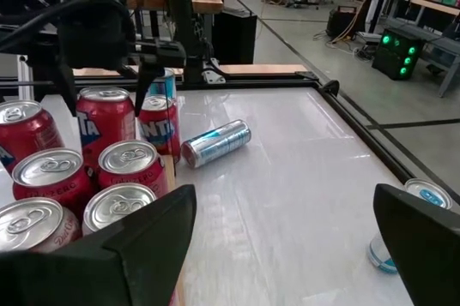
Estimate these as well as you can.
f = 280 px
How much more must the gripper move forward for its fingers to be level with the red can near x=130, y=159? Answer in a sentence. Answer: The approach-axis offset between the TCP and the red can near x=130, y=159 is 6.2 in.
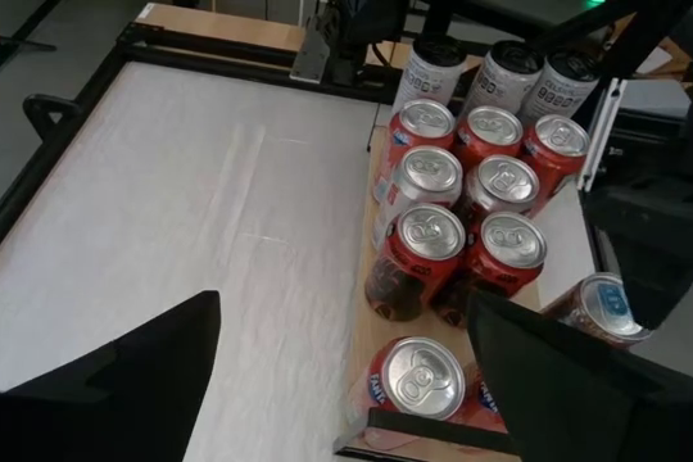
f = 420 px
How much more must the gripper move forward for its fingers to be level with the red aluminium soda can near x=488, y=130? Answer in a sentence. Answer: The approach-axis offset between the TCP and the red aluminium soda can near x=488, y=130 is 12.6 in.
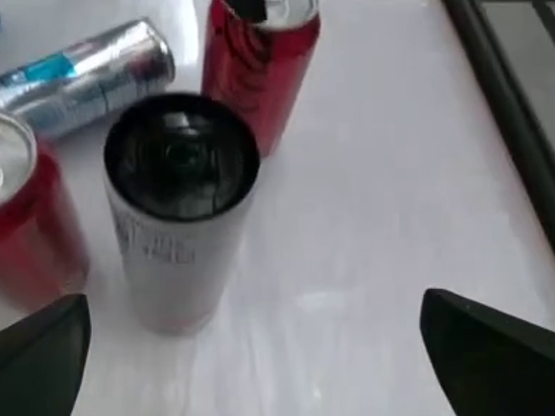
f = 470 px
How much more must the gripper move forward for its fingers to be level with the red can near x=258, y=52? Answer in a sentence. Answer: The approach-axis offset between the TCP and the red can near x=258, y=52 is 6.9 in.
